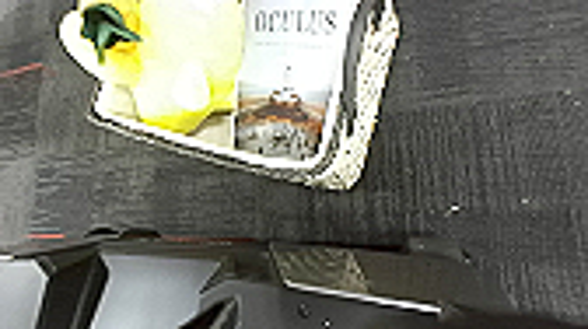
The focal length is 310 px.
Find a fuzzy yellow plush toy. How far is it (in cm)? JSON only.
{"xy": [155, 47], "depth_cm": 40.0}
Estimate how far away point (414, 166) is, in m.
0.46
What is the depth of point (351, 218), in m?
0.48
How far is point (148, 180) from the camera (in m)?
0.63
